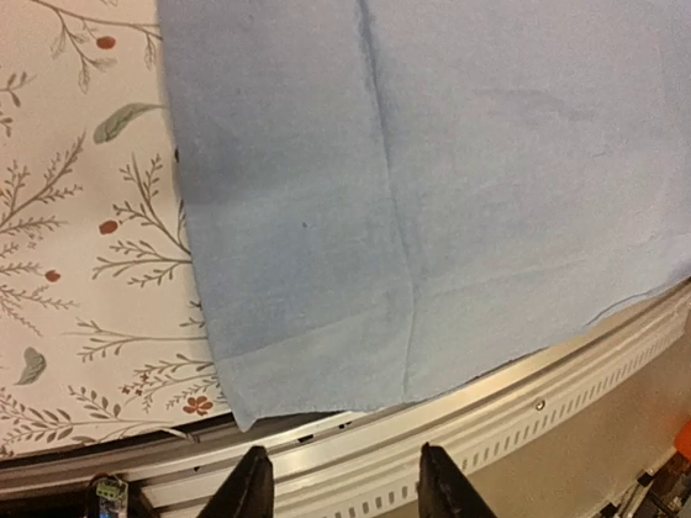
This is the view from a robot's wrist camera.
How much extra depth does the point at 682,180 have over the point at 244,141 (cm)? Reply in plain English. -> Around 13.5cm, I think.
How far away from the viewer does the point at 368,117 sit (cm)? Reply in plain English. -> It's about 18.2cm away.
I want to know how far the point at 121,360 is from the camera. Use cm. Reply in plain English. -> It's 18.2cm away.
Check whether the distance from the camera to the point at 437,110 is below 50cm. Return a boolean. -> True
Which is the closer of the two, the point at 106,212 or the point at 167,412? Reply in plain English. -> It looks like the point at 106,212 is nearer.
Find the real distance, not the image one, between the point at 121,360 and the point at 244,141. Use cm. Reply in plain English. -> Roughly 12.1cm.
